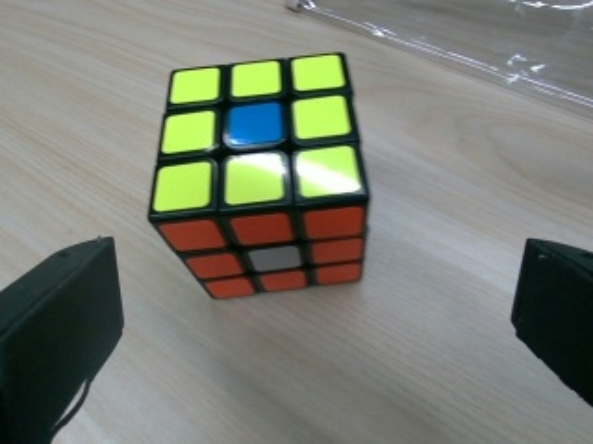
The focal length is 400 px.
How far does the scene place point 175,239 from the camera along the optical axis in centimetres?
10.9

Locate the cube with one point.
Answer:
(264, 176)

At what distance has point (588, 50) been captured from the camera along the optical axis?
0.200 meters

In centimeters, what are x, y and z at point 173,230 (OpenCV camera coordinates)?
(-3.3, 0.2, 10.5)

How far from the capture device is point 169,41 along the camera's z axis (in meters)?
0.231

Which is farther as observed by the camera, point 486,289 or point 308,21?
point 308,21

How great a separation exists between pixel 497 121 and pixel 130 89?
0.182 metres

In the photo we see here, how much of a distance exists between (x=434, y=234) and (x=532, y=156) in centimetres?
5.7

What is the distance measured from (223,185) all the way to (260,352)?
0.064 meters

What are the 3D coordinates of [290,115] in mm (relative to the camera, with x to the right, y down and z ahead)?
(-2, -30, 114)

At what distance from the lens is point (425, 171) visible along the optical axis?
17.0 cm

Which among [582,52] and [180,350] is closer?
[180,350]

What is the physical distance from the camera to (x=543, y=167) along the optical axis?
167 millimetres

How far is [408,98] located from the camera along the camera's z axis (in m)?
0.192

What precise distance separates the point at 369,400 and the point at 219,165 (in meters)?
0.086

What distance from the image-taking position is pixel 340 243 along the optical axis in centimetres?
11.7

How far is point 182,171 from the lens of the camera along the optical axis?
0.106 metres

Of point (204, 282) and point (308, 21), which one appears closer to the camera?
point (204, 282)
